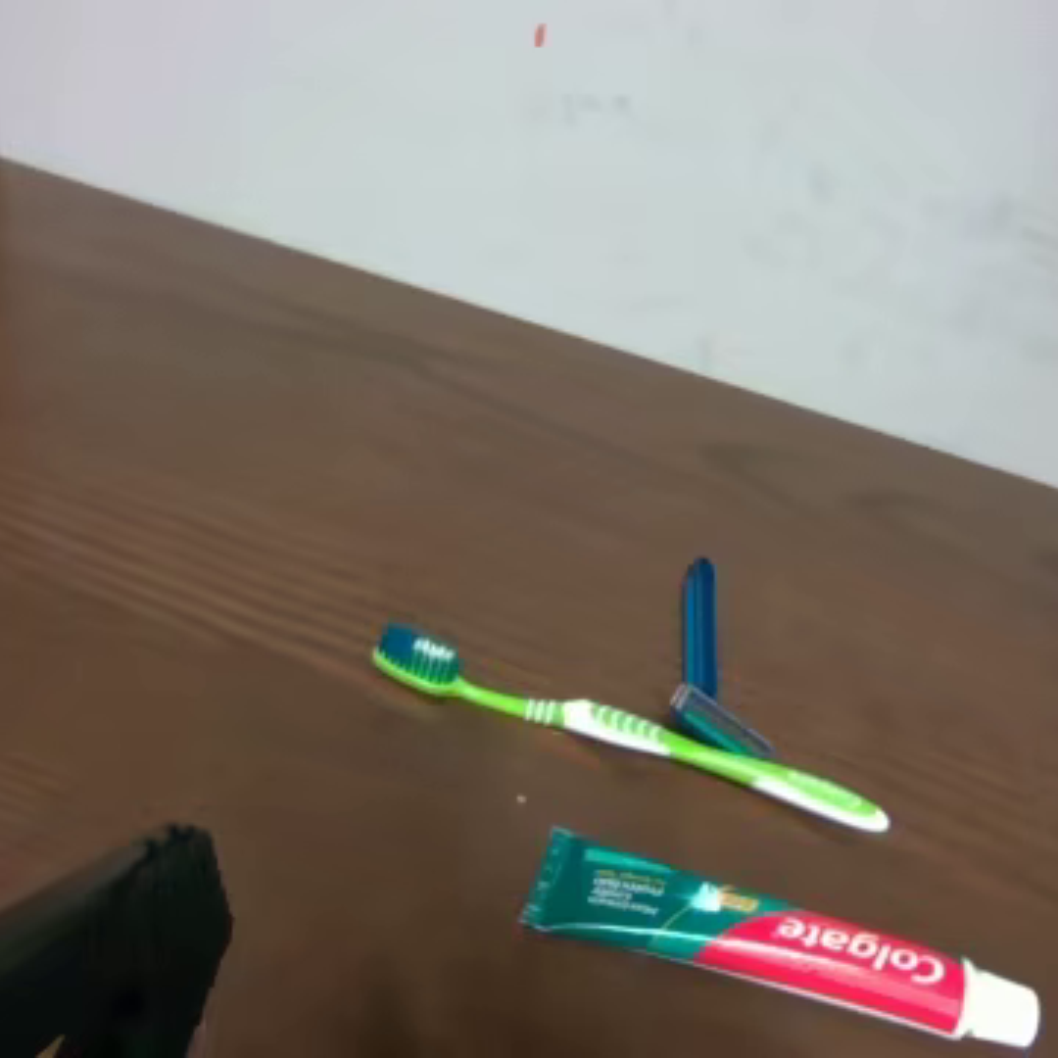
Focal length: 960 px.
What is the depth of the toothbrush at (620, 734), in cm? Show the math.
True size: about 18.4 cm
Edges: (379, 646), (884, 831)
Size in the image = sqrt((884 - 379)^2 + (831 - 646)^2) = 538 px
Distance = focal length * true size / size in the image = 960 * 18.4 / 538 = 32.8 cm
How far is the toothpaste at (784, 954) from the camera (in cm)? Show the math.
True size: about 2.1 cm
Edges: (775, 984), (800, 909)
Size in the image = sqrt((800 - 775)^2 + (984 - 909)^2) = 79 px
Distance = focal length * true size / size in the image = 960 * 2.1 / 79 = 25.5 cm
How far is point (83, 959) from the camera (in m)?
0.07
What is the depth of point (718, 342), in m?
0.60
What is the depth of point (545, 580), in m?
0.40
